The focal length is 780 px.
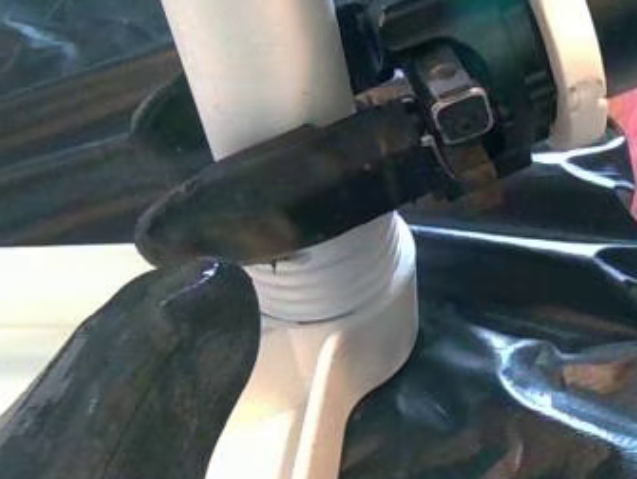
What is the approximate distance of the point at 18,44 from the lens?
45.4 centimetres

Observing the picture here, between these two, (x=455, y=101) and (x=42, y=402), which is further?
(x=455, y=101)

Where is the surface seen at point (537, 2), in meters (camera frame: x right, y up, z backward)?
(0.045, 0.049, -0.153)

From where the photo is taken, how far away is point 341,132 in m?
0.162

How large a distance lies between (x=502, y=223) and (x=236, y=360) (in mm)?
177

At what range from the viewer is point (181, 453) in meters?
0.082

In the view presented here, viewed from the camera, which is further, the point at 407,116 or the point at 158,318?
the point at 407,116

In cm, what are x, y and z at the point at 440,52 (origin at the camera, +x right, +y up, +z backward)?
(2.6, 4.0, -15.9)

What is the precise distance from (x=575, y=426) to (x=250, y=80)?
125 millimetres

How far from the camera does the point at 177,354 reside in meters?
0.083

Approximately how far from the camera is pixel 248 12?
15.2 centimetres

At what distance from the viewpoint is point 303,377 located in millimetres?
207

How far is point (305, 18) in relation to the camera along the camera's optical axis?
0.517 ft

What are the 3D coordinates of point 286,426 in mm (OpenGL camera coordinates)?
(-8, -49, -204)

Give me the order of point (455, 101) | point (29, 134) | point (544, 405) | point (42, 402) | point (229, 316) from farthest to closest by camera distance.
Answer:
point (29, 134) → point (544, 405) → point (455, 101) → point (229, 316) → point (42, 402)

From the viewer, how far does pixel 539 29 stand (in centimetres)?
15.7

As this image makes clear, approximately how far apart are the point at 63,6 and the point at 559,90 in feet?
1.307

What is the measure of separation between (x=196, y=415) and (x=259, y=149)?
9.0cm

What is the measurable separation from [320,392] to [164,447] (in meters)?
0.121

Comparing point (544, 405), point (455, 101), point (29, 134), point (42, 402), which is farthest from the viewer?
point (29, 134)

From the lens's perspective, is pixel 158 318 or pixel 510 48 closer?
pixel 158 318

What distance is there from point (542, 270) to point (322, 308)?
8.2 cm

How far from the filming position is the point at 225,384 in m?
0.096
